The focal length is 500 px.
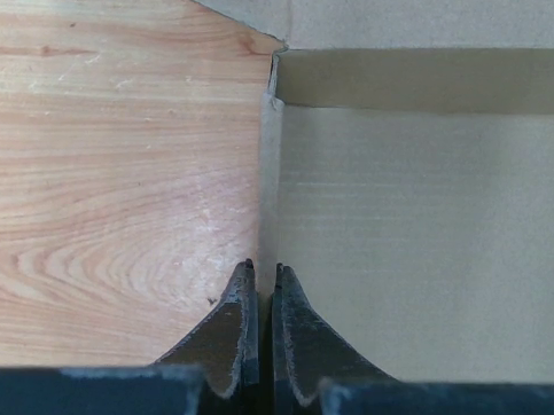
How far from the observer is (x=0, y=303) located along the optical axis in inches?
7.58

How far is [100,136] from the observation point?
0.617 feet

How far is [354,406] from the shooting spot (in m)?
0.033

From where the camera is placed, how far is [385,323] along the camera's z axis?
0.185 metres

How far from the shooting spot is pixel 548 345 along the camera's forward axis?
0.599 ft

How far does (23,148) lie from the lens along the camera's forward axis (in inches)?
7.45

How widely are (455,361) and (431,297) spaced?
0.086 feet

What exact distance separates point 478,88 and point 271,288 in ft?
0.352

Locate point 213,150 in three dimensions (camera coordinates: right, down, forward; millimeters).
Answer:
(-24, -21, 187)

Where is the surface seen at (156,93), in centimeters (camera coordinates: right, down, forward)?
(-4.5, -4.3, 18.7)

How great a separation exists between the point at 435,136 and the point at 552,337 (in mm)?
86

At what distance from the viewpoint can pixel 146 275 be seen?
191mm

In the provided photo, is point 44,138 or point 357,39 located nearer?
point 357,39

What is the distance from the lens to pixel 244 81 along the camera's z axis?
18.6 cm

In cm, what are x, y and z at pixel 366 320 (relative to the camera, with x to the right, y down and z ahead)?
(3.3, 4.2, 18.5)

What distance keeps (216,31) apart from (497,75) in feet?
0.331

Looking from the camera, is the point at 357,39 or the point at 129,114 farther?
the point at 129,114

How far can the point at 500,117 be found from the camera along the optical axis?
0.180 meters

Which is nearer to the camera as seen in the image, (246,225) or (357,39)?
(357,39)

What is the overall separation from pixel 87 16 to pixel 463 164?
0.150 meters

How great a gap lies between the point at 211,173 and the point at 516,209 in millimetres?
113
